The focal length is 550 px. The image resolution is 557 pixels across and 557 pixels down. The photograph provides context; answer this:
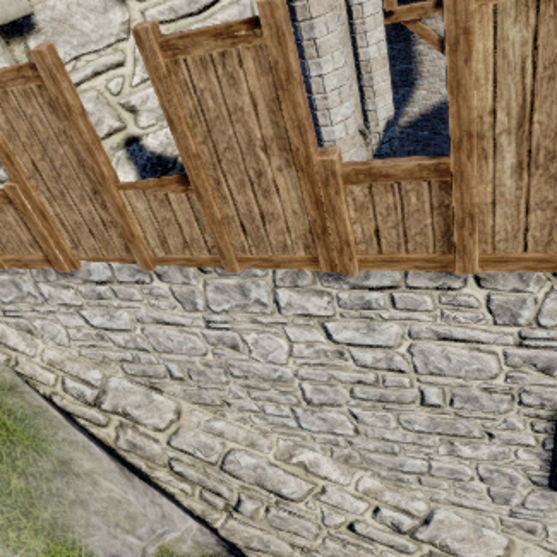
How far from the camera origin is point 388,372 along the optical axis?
5.51 metres

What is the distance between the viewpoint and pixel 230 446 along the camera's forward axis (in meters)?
7.16

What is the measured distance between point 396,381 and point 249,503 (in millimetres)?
3289

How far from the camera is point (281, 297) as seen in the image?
17.1 ft

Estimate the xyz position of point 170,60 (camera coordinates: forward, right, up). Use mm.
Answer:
(3857, -771, 1543)

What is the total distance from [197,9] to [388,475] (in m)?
5.72

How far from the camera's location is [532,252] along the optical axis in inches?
162

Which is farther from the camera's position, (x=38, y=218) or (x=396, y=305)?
(x=38, y=218)

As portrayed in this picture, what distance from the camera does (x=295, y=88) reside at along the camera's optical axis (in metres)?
3.69

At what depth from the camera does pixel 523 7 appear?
3.07 meters

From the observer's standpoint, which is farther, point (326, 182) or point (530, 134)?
point (326, 182)

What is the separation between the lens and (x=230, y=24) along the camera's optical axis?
3.59 metres

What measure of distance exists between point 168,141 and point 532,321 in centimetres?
399

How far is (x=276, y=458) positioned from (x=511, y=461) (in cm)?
278

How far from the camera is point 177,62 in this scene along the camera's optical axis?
3850mm

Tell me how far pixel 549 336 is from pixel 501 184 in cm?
154

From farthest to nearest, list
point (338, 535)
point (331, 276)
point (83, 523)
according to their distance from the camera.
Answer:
point (338, 535) → point (83, 523) → point (331, 276)

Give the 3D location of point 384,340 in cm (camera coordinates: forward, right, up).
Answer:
(521, 99, -58)

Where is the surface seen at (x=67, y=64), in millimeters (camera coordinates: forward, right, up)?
(5108, -2006, 2033)

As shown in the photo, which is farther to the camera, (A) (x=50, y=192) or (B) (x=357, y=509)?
(B) (x=357, y=509)

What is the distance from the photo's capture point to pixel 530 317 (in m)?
4.53

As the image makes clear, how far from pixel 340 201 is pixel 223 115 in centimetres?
108

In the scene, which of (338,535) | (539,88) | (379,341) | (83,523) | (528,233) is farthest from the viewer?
(338,535)
